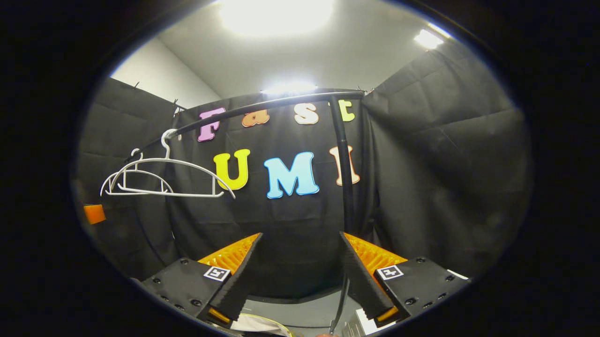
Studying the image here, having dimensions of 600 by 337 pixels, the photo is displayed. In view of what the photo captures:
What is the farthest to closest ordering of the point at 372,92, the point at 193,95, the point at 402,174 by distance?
the point at 193,95 → the point at 372,92 → the point at 402,174

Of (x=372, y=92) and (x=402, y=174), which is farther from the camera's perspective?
(x=372, y=92)

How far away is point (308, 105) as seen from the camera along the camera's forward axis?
42.33 inches

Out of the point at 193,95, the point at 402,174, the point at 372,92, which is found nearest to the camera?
the point at 402,174

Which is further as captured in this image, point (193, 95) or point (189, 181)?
point (193, 95)

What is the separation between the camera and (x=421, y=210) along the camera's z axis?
56.7cm

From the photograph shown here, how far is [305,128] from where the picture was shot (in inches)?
40.78

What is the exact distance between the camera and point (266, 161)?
100.1cm

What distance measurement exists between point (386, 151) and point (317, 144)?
1.540ft

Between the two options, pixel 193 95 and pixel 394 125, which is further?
pixel 193 95

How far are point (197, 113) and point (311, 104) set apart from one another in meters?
1.028

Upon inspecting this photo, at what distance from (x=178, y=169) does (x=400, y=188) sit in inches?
60.62

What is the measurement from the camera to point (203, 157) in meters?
0.999

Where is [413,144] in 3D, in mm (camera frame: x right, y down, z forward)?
(593, -165, 623)

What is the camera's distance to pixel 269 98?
3.673 ft

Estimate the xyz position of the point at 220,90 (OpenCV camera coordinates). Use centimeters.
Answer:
(-163.2, -186.8, 230.2)

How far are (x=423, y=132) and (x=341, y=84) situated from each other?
2654 mm

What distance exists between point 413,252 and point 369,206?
1.603ft

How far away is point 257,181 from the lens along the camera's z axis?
3.227 feet

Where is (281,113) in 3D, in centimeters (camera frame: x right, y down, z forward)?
(-15.1, -50.7, 106.7)

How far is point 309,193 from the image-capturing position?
956mm

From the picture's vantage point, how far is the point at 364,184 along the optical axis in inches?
37.98

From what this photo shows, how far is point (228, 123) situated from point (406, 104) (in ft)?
4.116
